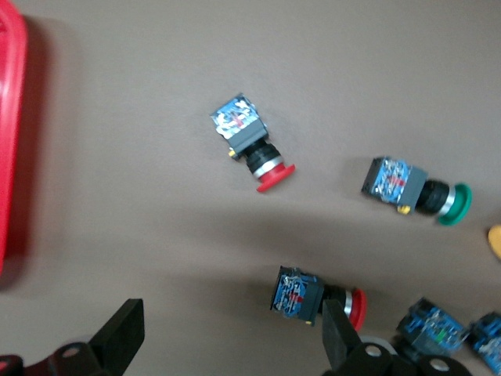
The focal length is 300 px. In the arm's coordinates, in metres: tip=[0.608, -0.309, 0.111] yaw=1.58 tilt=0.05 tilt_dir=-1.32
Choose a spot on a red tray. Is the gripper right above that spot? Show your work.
Red tray: pixel (12, 29)
Spot straight below the gripper: (247, 245)
Gap right in the image ~ -0.184 m
Gap up in the image ~ 0.189 m
Image right, in the arm's axes = (cos(yaw), sin(yaw)) = (cos(1.58), sin(1.58)) = (-0.009, 1.000)
Image up, in the arm's axes = (-sin(yaw), cos(yaw)) = (-1.000, -0.009)
Move = gap right * image right + gap up * image up = -0.184 * (-0.009, 1.000) + 0.189 * (-1.000, -0.009) = (-0.187, -0.186) m
New position = tip + move = (0.608, -0.309) + (-0.187, -0.186) = (0.421, -0.495) m
Length of the move = sqrt((-0.187)**2 + (-0.186)**2) = 0.264 m
Lined up (within 0.02 m)? 0.264 >= 0.02, so no
